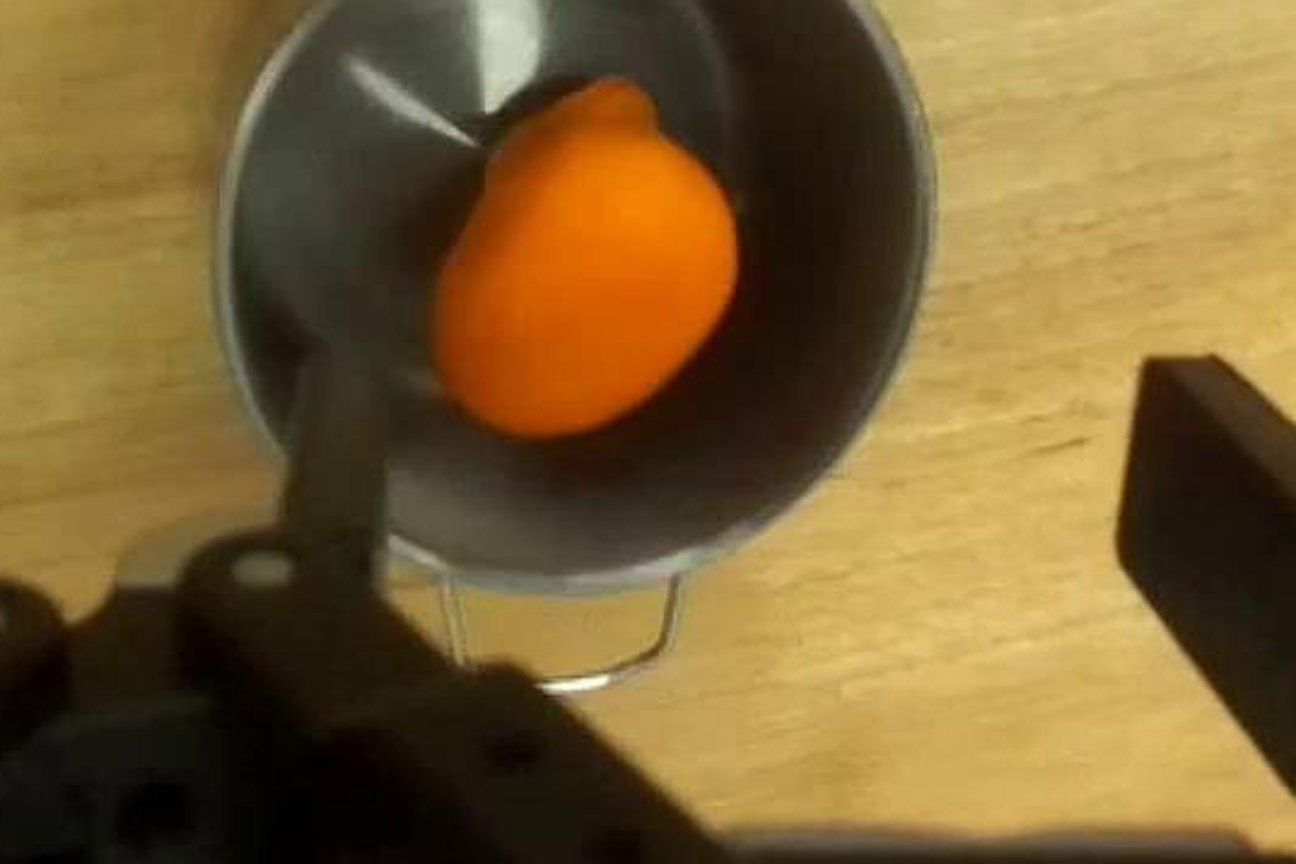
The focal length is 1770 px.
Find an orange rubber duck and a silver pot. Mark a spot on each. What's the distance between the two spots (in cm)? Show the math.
Orange rubber duck: at (587, 281), depth ≈ 25.6 cm
Silver pot: at (845, 177), depth ≈ 25.7 cm
Gap across the image ≈ 4.1 cm
Depth gap = 25.7 − 25.6 = 0.1 cm
Distance = √(gap across the image² + depth gap²) = √(4.1² + 0.1²) = 4.1 cm
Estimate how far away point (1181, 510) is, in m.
0.154
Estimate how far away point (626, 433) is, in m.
0.274
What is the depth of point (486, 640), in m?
0.313
